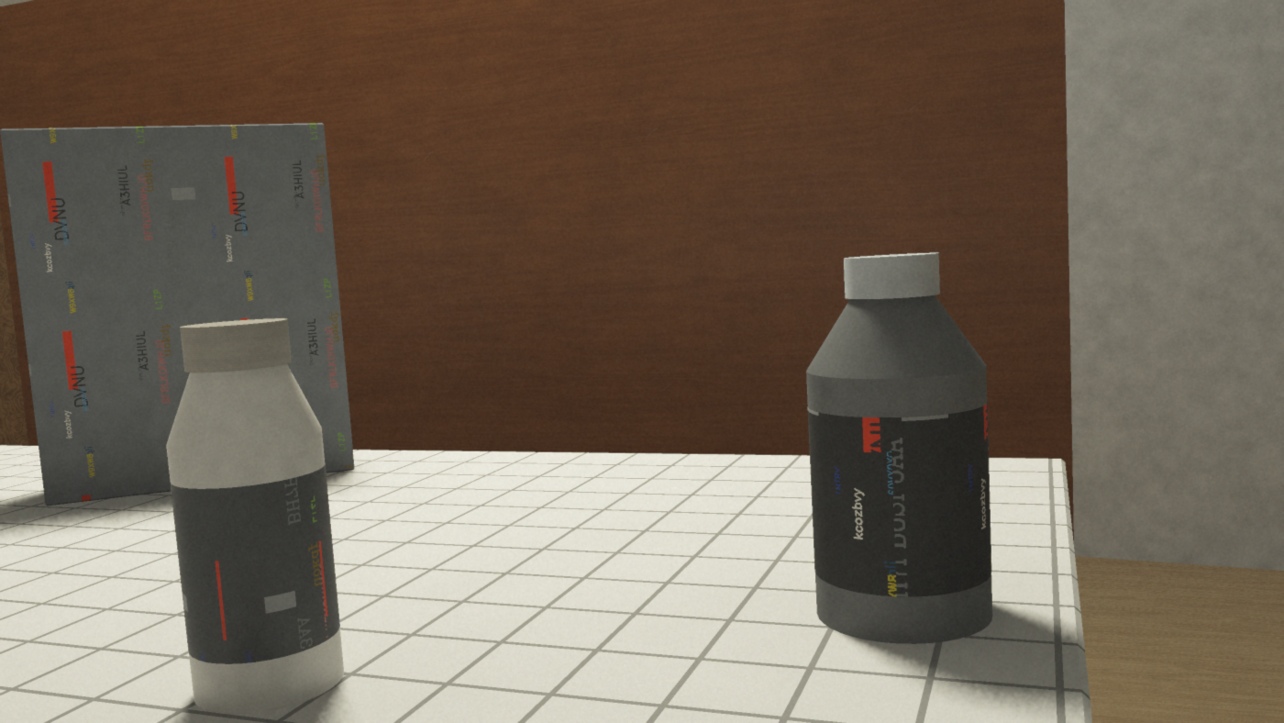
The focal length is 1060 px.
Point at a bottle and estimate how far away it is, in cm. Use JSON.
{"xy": [900, 461], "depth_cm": 32.2}
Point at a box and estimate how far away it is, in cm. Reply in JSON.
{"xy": [158, 268], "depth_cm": 61.8}
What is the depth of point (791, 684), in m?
0.304
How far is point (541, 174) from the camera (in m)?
0.958
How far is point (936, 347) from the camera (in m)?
0.325
